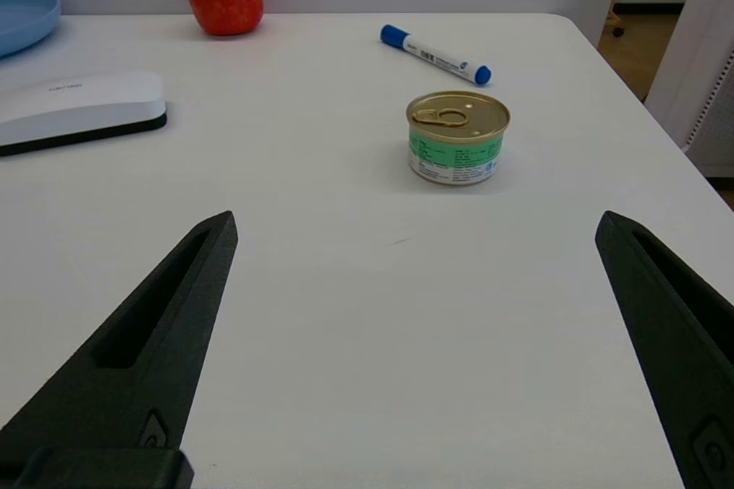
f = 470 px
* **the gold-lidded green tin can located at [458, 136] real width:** 6.7 centimeters
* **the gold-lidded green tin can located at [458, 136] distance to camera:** 32.8 centimeters
